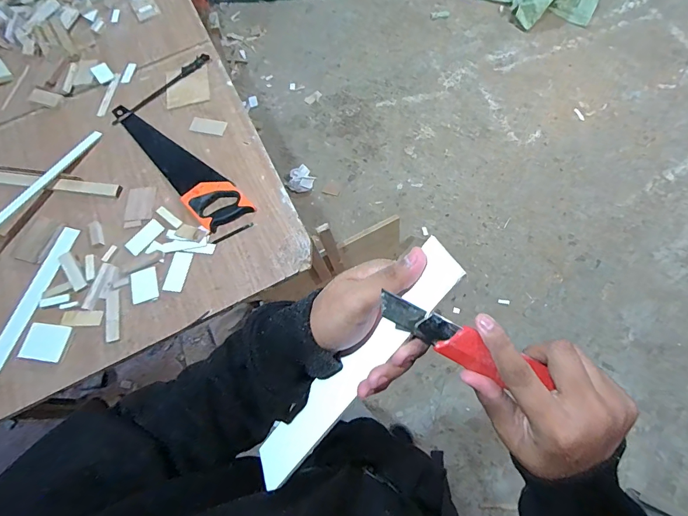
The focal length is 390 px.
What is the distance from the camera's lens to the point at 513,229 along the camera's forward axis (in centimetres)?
162.3

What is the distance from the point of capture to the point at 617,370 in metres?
1.31

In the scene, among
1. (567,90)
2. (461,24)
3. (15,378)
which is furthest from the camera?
(461,24)

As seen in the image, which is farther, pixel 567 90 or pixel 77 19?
pixel 567 90

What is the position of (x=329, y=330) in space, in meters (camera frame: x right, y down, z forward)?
(-0.009, 0.052, 0.280)

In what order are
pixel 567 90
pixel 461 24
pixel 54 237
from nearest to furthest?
1. pixel 54 237
2. pixel 567 90
3. pixel 461 24

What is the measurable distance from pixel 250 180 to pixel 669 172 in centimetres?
181.3

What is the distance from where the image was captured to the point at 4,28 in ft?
4.29

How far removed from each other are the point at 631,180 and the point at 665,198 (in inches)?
6.20

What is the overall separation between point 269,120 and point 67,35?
90.4 cm

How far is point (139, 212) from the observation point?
996mm

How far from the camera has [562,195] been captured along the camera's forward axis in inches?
64.63

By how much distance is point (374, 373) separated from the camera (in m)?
0.27

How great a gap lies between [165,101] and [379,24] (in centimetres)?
157.1

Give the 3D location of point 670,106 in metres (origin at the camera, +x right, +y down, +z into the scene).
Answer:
(1.635, -0.757, 1.784)

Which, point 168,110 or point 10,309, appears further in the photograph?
point 168,110

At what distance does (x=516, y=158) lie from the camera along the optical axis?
1.76 m

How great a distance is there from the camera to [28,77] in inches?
48.40

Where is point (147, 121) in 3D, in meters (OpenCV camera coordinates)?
(-0.529, -0.371, 1.108)

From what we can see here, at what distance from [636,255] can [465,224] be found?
71.7 cm

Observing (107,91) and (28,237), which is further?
(107,91)

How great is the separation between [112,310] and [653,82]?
2.51 meters

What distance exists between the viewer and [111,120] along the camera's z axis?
1126 millimetres
